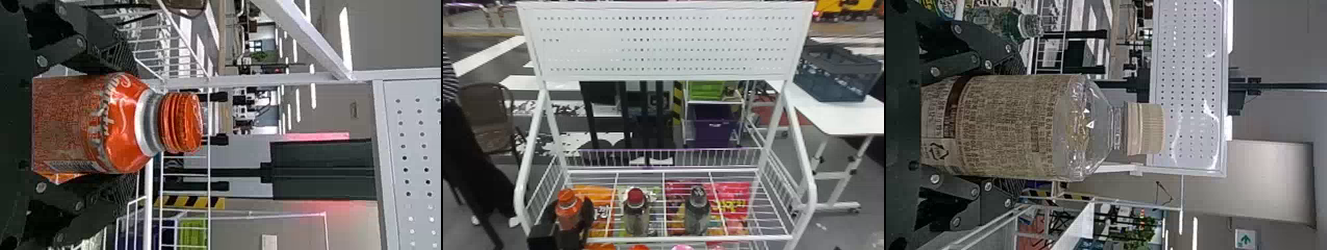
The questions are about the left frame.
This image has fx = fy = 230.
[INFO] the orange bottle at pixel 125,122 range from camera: 12.3 centimeters
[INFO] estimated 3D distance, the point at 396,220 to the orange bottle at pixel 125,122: 36.3 centimeters
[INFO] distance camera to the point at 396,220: 29.9 centimeters
